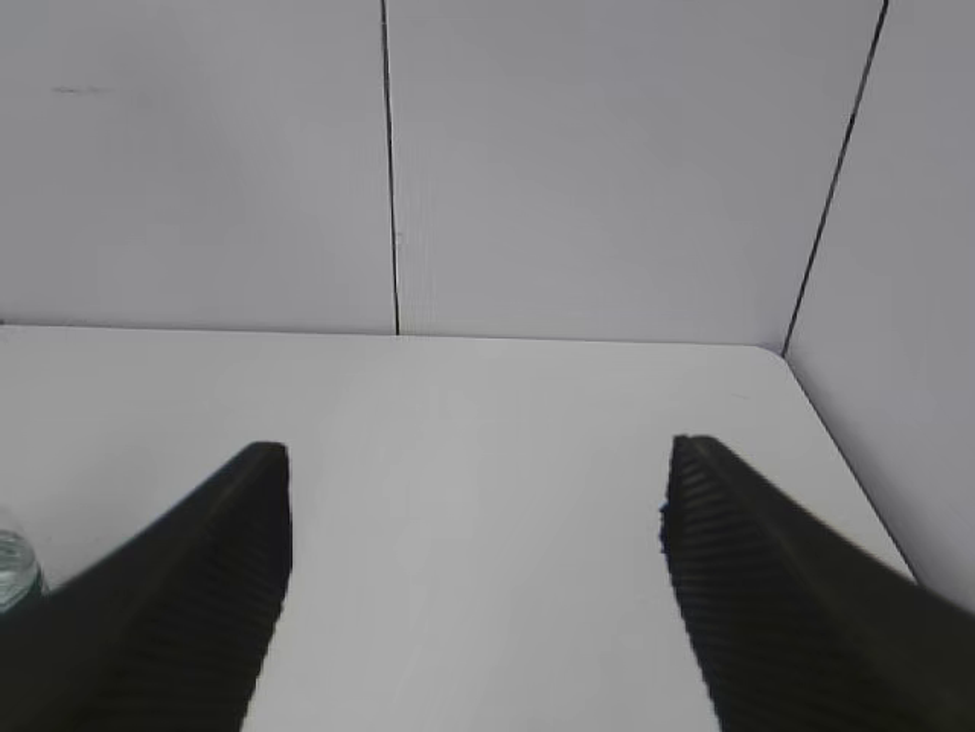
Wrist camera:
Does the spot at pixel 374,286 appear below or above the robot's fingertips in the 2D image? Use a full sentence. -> In the 2D image, the spot at pixel 374,286 is above the robot's fingertips.
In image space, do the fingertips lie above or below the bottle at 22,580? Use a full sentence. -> The fingertips appear above the bottle at 22,580 in the camera image.
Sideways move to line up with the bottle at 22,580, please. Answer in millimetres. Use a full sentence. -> The side-to-side move that centers the gripper on the bottle at 22,580 is 235 millimetres to the left.
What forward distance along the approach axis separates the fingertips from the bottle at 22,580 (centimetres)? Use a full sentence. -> The gripper's remaining advance to be level with the bottle at 22,580 is 20.8 centimetres.
